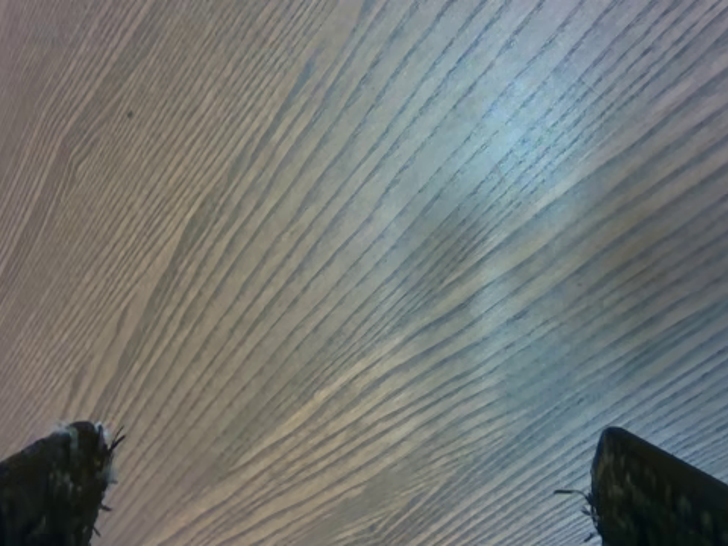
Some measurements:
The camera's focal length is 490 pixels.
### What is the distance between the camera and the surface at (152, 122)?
Roughly 27.0 cm

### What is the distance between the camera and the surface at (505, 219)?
Roughly 20.8 cm

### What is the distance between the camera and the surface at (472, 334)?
Roughly 22.4 cm

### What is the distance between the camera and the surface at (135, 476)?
Roughly 33.5 cm

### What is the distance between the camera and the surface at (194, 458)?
Roughly 30.8 cm

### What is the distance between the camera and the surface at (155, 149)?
Roughly 27.3 cm

